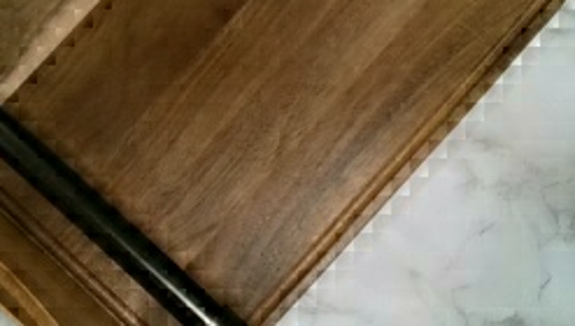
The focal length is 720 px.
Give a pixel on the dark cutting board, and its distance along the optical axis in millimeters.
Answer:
(268, 87), 460 millimeters

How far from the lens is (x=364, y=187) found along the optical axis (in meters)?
0.455

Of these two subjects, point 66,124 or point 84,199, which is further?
point 66,124

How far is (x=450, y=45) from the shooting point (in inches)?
18.16

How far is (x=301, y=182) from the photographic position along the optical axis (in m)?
0.456

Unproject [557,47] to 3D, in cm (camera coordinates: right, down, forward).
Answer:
(17.3, -7.5, 47.6)

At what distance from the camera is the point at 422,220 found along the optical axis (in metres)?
0.471

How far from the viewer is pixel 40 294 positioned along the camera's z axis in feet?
1.241

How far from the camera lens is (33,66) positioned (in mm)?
457

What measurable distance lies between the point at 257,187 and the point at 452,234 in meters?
0.128

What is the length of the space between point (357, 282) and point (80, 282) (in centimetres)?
17.5

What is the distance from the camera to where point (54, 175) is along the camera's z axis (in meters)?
0.385

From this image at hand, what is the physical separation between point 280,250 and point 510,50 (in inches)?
7.54

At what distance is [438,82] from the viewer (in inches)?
18.11

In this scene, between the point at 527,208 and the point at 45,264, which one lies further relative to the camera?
the point at 527,208

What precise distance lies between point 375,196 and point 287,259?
0.221 feet

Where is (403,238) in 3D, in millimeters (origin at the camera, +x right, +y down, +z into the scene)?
(74, 48, 471)

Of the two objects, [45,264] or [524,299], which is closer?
[45,264]
